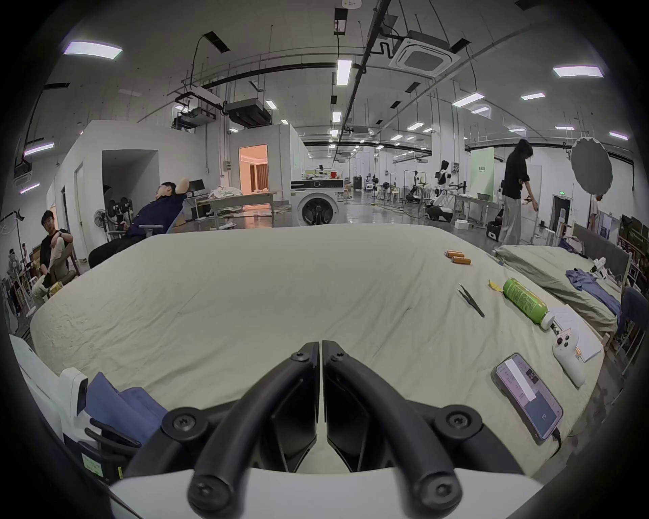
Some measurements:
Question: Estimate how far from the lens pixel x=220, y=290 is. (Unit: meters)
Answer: approx. 0.44 m

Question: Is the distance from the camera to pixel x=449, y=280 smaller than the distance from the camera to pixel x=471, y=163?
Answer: yes

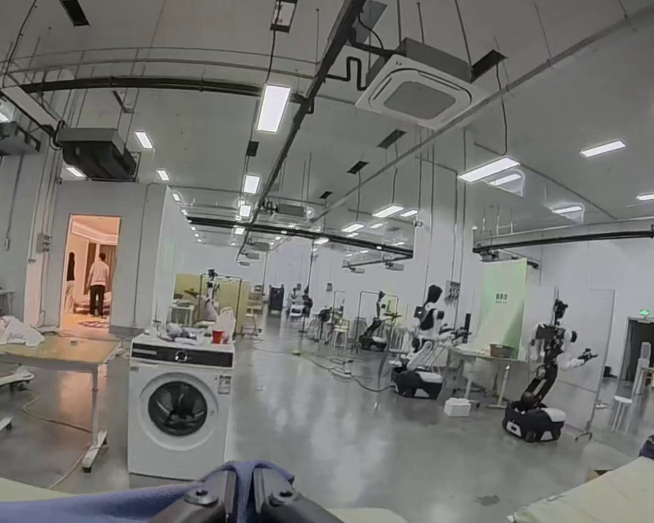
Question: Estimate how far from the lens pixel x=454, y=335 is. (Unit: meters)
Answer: approx. 4.79 m

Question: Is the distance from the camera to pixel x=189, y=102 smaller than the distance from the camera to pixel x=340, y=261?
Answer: yes

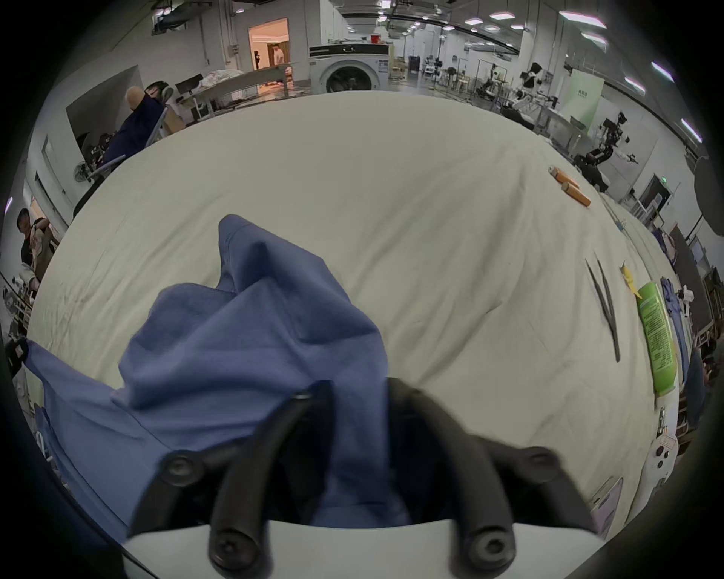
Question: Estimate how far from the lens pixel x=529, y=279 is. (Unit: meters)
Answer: approx. 0.14 m

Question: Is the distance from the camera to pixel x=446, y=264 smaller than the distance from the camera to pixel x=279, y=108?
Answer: yes

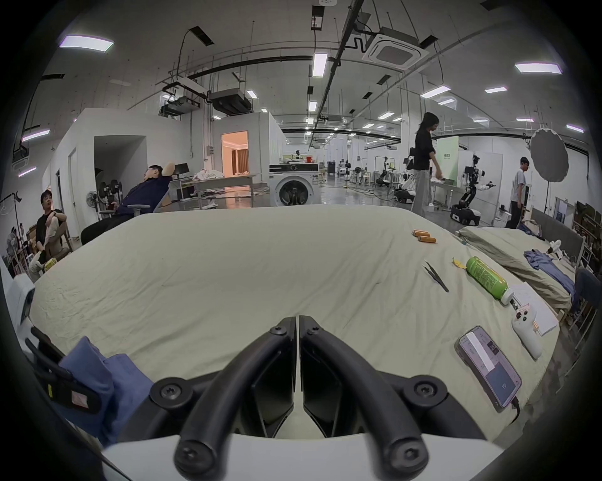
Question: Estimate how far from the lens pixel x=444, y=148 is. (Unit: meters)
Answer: approx. 3.63 m

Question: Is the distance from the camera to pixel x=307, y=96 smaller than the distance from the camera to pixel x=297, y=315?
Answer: no

